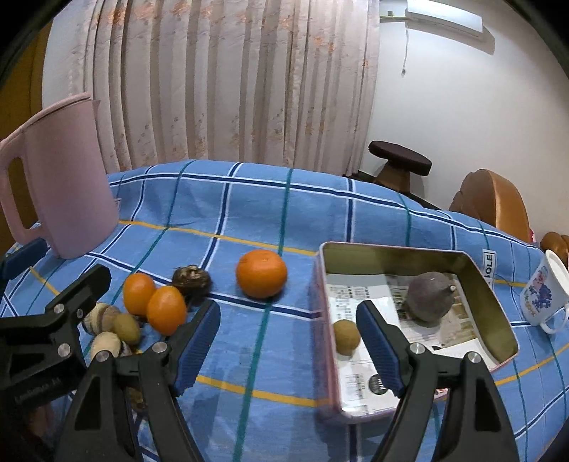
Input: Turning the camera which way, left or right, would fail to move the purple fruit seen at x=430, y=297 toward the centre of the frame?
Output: left
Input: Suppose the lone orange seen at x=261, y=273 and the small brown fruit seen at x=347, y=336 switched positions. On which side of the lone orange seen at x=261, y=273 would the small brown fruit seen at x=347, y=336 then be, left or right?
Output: left
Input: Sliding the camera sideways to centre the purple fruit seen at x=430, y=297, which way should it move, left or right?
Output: right
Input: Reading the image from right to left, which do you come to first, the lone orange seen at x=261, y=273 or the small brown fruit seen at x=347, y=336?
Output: the small brown fruit
